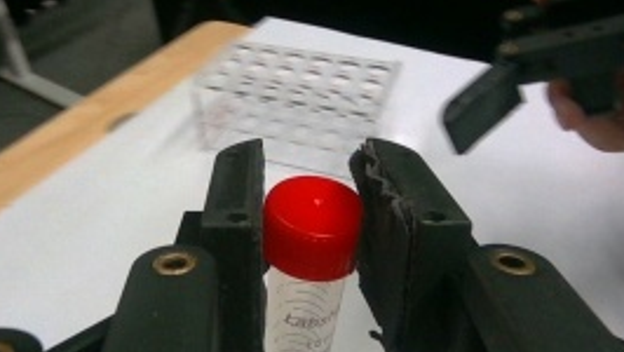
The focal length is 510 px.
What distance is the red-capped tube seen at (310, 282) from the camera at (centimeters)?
~9.2 cm

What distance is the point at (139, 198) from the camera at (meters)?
~0.403 m

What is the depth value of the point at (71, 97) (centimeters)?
~159.6 cm

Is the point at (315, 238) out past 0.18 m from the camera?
No

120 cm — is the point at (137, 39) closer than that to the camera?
No

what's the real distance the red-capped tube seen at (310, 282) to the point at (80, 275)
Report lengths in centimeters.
~30.2 cm

